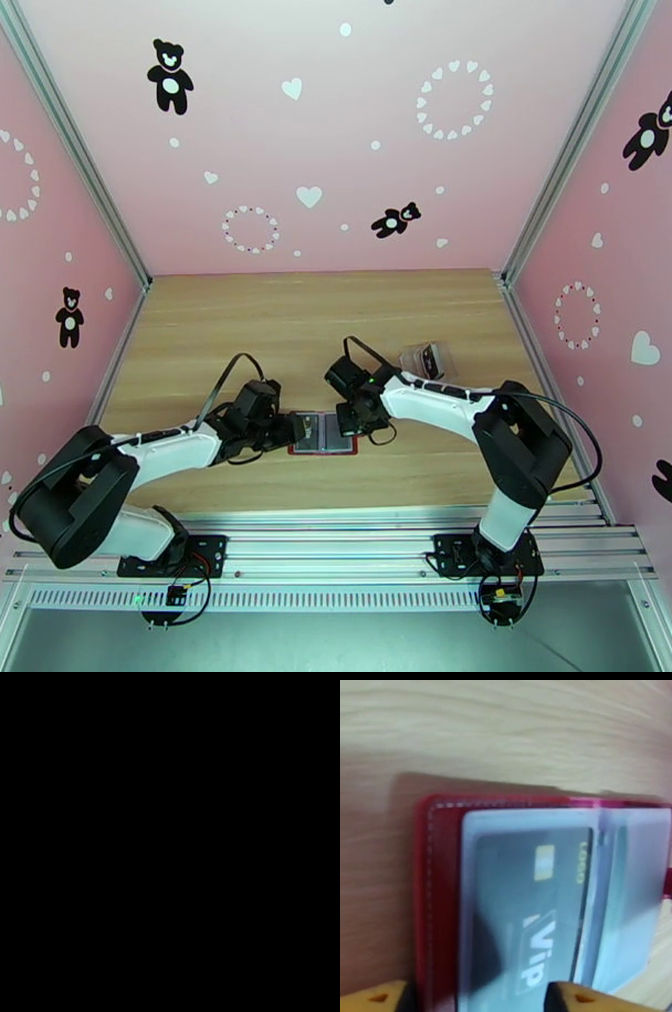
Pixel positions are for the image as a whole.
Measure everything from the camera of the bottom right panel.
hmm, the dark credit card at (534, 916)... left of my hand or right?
right
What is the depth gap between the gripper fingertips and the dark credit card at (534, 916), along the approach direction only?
23 millimetres
